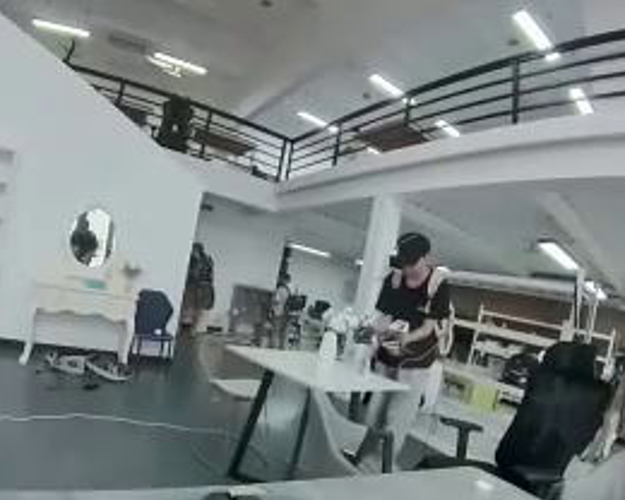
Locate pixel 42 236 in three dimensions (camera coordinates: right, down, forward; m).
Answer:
(-2.488, -0.216, 2.830)

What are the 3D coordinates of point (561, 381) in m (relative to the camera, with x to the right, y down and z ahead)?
(1.209, 0.564, 1.560)

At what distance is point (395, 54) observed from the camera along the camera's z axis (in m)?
6.385

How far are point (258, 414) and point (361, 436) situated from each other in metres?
0.645

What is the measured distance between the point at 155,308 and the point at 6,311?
1487mm

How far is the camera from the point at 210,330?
647.9 cm

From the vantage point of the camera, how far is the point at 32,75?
2.708 m

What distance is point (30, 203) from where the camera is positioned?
108.21 inches

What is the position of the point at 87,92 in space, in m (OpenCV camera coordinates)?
(-2.089, -1.635, 3.062)

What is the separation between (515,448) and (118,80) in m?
5.927

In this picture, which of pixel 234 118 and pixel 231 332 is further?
pixel 231 332

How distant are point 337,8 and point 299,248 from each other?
445.3 cm

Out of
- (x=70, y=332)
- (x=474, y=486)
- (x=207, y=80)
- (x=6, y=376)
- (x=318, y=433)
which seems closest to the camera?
(x=474, y=486)

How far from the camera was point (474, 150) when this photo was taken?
335.1 cm

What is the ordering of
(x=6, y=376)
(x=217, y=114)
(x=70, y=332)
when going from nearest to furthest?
(x=6, y=376) < (x=70, y=332) < (x=217, y=114)

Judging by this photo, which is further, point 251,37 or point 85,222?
point 251,37

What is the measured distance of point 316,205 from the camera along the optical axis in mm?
5228

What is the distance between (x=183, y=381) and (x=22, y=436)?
182.5cm

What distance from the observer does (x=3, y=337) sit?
8.496 ft

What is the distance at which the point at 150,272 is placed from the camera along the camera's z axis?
3527 mm

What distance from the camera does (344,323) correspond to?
1.562m

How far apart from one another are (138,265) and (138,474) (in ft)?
7.775

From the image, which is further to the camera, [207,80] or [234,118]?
[207,80]
